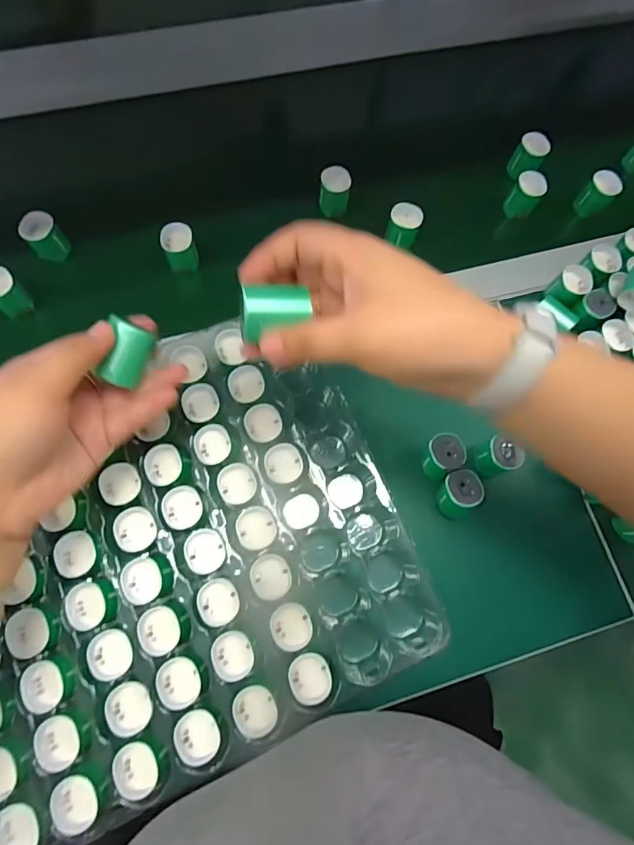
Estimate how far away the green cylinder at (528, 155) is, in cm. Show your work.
Edges: (540, 132), (514, 180)
Real span ≈ 5.9 cm
Span in pixels = √((540 - 514)² + (180 - 132)²) = 55 px
Focal length ≈ 440 px
Distance = focal length · real span / span in pixels = 440 · 5.9 / 55 = 47.2 cm
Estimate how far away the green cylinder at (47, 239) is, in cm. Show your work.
Edges: (25, 214), (66, 259)
Real span ≈ 5.7 cm
Span in pixels = √((66 - 25)² + (259 - 214)²) = 61 px
Distance = focal length · real span / span in pixels = 440 · 5.7 / 61 = 41.1 cm
